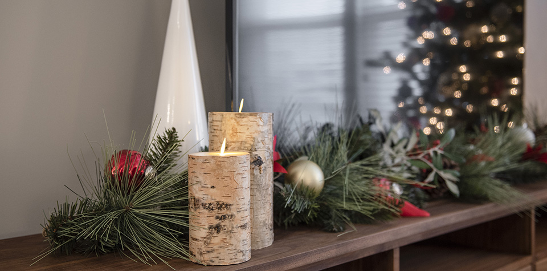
the gold ornament ball at <305, 175> distance from viewpoint	91.5 cm.
the red ornament ball at <127, 168> → the gold ornament ball at <305, 175> length	28.8 cm.
the red ornament ball at <127, 168> range from camera	77.2 cm.
true distance pixel <341, 167> to pixel <240, 141>	26.5 cm.
